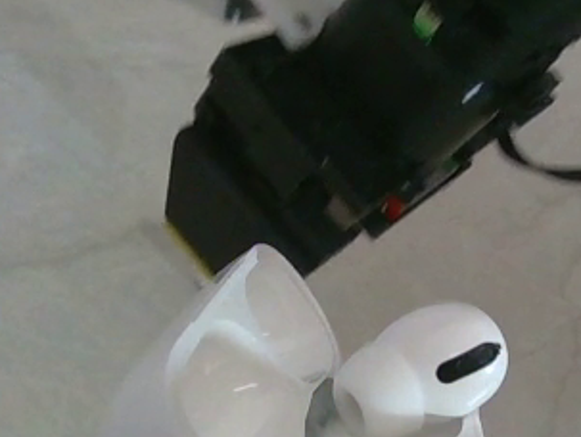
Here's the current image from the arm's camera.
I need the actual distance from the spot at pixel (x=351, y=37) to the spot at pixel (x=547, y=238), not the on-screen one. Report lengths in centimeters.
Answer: 24.2 cm
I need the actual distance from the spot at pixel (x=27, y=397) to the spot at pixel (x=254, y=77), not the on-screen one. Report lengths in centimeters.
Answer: 16.2 cm
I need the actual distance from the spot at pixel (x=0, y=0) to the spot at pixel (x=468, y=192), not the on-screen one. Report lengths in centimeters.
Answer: 28.3 cm
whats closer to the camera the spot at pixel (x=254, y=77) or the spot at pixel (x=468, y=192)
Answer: the spot at pixel (x=254, y=77)
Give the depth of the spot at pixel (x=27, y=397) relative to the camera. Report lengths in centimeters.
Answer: 29.7 cm
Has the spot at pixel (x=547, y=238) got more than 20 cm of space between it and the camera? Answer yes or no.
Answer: yes
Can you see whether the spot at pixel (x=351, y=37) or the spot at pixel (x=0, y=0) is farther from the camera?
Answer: the spot at pixel (x=0, y=0)
